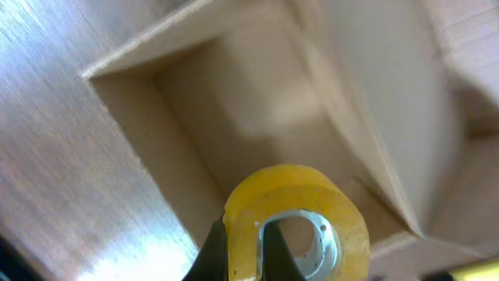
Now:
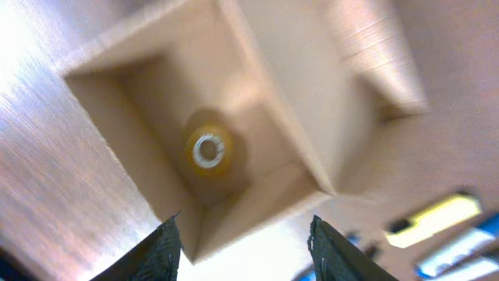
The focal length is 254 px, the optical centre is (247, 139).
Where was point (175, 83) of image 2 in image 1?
[203, 87]
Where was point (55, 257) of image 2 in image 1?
[55, 254]
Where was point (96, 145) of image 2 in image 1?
[107, 145]
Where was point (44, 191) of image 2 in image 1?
[47, 186]
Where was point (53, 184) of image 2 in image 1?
[57, 180]
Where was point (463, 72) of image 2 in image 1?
out of view
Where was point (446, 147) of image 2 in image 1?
out of view
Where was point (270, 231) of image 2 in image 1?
hidden
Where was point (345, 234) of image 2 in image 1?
[370, 277]
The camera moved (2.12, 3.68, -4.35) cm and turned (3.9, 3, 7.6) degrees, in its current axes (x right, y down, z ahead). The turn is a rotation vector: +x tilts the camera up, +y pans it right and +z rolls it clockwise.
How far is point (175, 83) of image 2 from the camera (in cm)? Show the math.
In image 1: (203, 87)
Lens distortion: small
Without the rotation = (203, 87) rotated by (-3.9, -3, -7.6) degrees = (184, 111)
Disparity in y = 111 - 83 = 28 px
Pixels from centre = 111 - 139 = -28 px
Depth = (focal length · move down - pixels from centre · move ahead) / disparity = (254 · 3.68 - (-28) · (-4.35)) / 28 = (934.72 - 121.8) / 28 = 812.92 / 28 = 29.0 cm
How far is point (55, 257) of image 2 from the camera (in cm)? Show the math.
In image 1: (55, 254)
Lens distortion: small
Without the rotation = (55, 254) rotated by (-3.9, -3, -7.6) degrees = (45, 309)
Disparity in y = 309 - 257 = 52 px
Pixels from centre = 309 - 139 = 170 px
Depth = (focal length · move down - pixels from centre · move ahead) / disparity = (254 · 3.68 - 170 · (-4.35)) / 52 = (934.72 - (-739.5)) / 52 = 1674.22 / 52 = 32.2 cm
